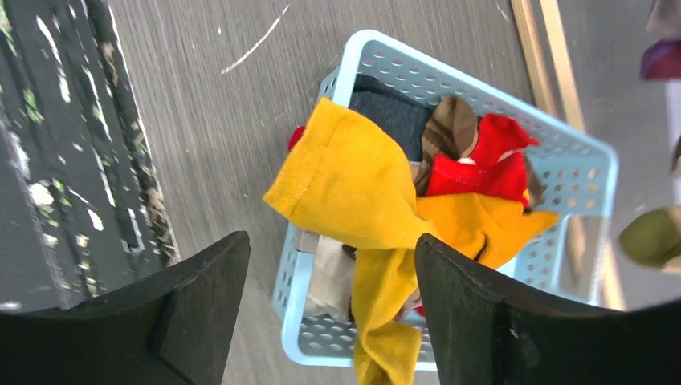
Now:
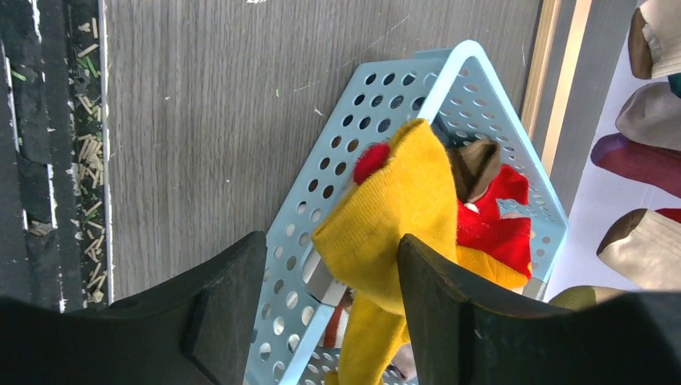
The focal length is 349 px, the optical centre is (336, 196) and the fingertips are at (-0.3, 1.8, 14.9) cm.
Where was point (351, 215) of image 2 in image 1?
[286, 177]
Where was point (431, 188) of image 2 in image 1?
[364, 146]
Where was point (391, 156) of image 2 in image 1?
[305, 129]
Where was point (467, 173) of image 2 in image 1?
[447, 132]
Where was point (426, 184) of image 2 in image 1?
[356, 143]
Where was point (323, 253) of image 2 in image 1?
[277, 209]
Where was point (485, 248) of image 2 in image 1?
[482, 191]
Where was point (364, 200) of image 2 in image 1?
[294, 164]
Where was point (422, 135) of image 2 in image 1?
[326, 108]
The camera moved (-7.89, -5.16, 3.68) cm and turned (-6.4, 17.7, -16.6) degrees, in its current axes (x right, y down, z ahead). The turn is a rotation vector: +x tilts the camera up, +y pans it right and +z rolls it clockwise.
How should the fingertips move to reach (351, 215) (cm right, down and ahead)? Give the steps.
Match in image 1: (286, 177)
Lens distortion: small
With the camera's turn undone = (286, 177) rotated by (6.4, -17.7, 16.6) degrees = (182, 102)
Parallax in x = 182 - 351 = -169 px
Pixels from centre = 182 - 336 = -154 px
Depth = (focal length * move right - pixels from centre * move ahead) / parallax = (349 * (-7.89) - (-154) * 3.68) / (-169) = (-2753.61 - (-566.72)) / (-169) = -2186.89 / (-169) = 12.9 cm
Right of the camera = (x - centre x) * depth / focal length = (351 - 336) * 12.9 / 349 = 0.6 cm
Down from the camera = (y - centre y) * depth / focal length = (215 - 196) * 12.9 / 349 = 0.7 cm
Offset = (right, down, depth) - fingertips = (0.6, 0.7, 12.9) - (-0.3, 1.8, 14.9) = (0.9, -1.1, -2.0) cm
Is that point where the fingertips would close? no
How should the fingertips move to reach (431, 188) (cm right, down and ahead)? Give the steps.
Match in image 1: (364, 146)
Lens distortion: small
With the camera's turn undone = (364, 146) rotated by (6.4, -17.7, 16.6) degrees = (275, 99)
Parallax in x = 275 - 431 = -156 px
Pixels from centre = 275 - 336 = -61 px
Depth = (focal length * move right - pixels from centre * move ahead) / parallax = (349 * (-7.89) - (-61) * 3.68) / (-156) = (-2753.61 - (-224.48)) / (-156) = -2529.13 / (-156) = 16.2 cm
Right of the camera = (x - centre x) * depth / focal length = (431 - 336) * 16.2 / 349 = 4.4 cm
Down from the camera = (y - centre y) * depth / focal length = (188 - 196) * 16.2 / 349 = -0.4 cm
Offset = (right, down, depth) - fingertips = (4.4, -0.4, 16.2) - (-0.3, 1.8, 14.9) = (4.7, -2.2, 1.3) cm
Is that point where the fingertips would close? no
